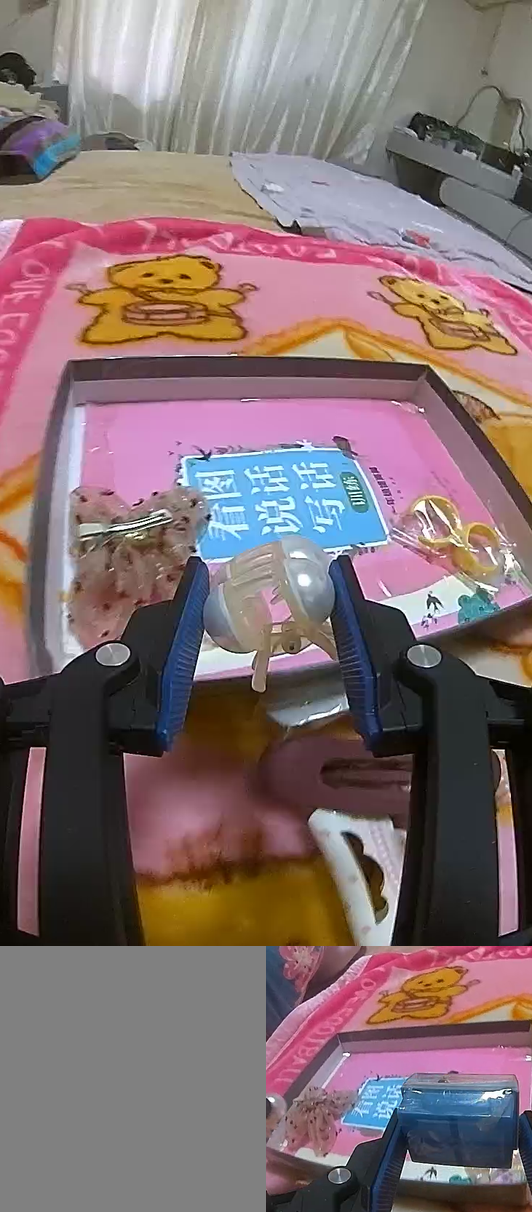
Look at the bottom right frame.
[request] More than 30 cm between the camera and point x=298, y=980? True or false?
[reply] true
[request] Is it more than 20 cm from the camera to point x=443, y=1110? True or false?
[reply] false
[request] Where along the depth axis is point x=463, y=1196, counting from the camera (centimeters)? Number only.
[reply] 22.7
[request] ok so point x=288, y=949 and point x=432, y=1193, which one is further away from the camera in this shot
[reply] point x=288, y=949
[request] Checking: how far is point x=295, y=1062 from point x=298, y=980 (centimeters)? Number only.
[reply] 21.2
